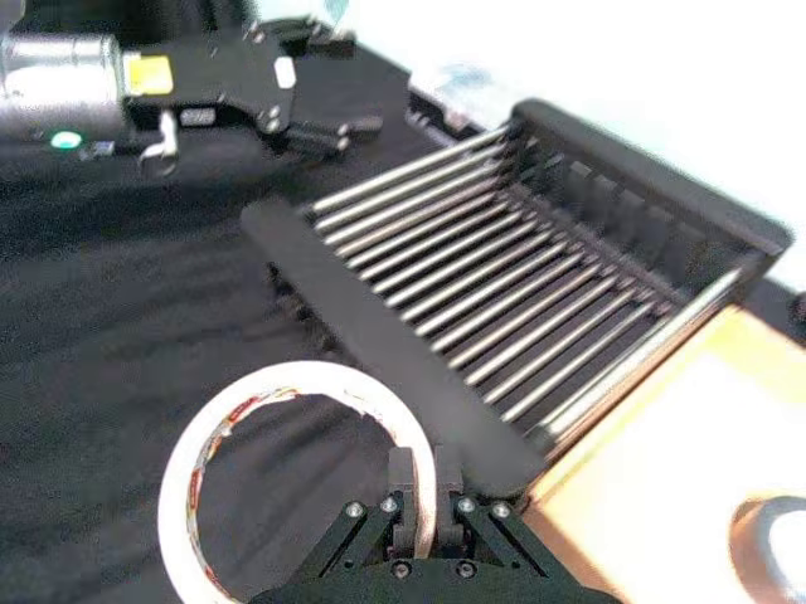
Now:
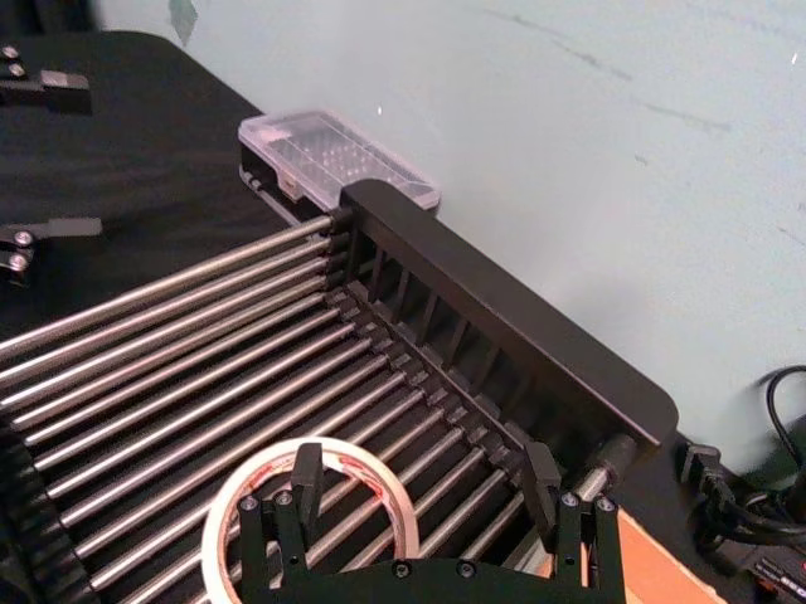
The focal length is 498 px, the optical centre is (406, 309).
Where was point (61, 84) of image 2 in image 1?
[340, 40]
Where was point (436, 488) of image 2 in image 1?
[598, 314]
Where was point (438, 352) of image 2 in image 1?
[591, 227]
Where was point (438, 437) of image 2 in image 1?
[589, 288]
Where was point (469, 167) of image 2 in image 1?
[603, 91]
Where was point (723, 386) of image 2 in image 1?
out of view
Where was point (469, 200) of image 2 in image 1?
[602, 119]
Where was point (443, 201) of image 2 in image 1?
hidden
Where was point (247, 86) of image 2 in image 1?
[395, 50]
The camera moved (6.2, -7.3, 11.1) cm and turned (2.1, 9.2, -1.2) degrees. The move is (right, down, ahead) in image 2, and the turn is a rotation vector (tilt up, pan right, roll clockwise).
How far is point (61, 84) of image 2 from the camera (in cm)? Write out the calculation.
In image 1: (340, 40)
Lens distortion: small
Without the rotation = (340, 40) rotated by (-2.1, -9.2, 1.2) degrees = (264, 52)
Disparity in x = 264 - 61 = 203 px
Pixels from centre = 264 - 406 = -142 px
Depth = (focal length × move right - pixels from centre × move ahead) / disparity = (498 × 6.2 - (-142) × 11.1) / 203 = (3087.6 - (-1576.2)) / 203 = 4663.8 / 203 = 23.0 cm
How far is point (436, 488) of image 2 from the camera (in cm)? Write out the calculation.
In image 1: (598, 314)
Lens distortion: small
Without the rotation = (598, 314) rotated by (-2.1, -9.2, 1.2) degrees = (511, 335)
Disparity in y = 335 - 488 = -153 px
Pixels from centre = 335 - 309 = 26 px
Depth = (focal length × move down - pixels from centre × move ahead) / disparity = (498 × (-7.3) - 26 × 11.1) / (-153) = (-3635.4 - 288.6) / (-153) = -3924 / (-153) = 25.6 cm
